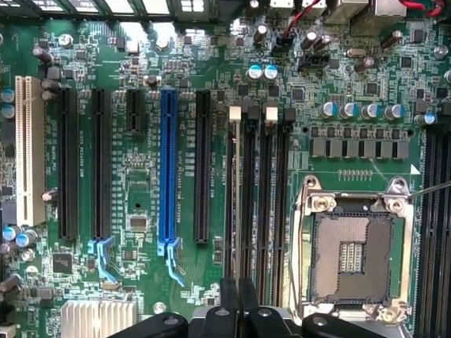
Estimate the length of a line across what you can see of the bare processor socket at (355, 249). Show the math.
Physical span ≈ 7.7 cm
Edge pixels: (293, 246), (411, 252)
Span in pixels = sqrt((411 - 293)^2 + (252 - 246)^2) = 118 px
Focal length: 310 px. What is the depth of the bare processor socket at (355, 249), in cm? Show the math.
Depth = focal length * physical span / span in pixels = 310 * 7.7 / 118 = 20.2 cm
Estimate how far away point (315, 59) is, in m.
0.182
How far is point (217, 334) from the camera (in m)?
0.086
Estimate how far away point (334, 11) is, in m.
0.172
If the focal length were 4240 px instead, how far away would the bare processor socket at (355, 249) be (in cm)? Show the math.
Depth = focal length * physical span / span in pixels = 4240 * 7.7 / 118 = 276.7 cm
